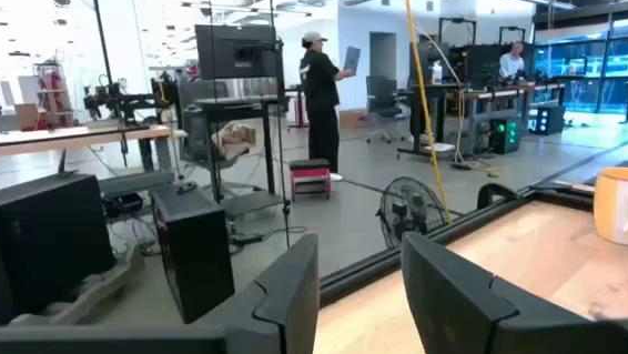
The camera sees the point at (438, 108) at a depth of 4.70 m.
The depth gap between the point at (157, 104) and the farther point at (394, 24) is 3.29 m.
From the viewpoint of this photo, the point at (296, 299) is 0.07 m away.
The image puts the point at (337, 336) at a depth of 0.36 m.
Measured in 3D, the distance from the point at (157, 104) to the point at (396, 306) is 2.52 m.
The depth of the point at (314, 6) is 5.52 m.
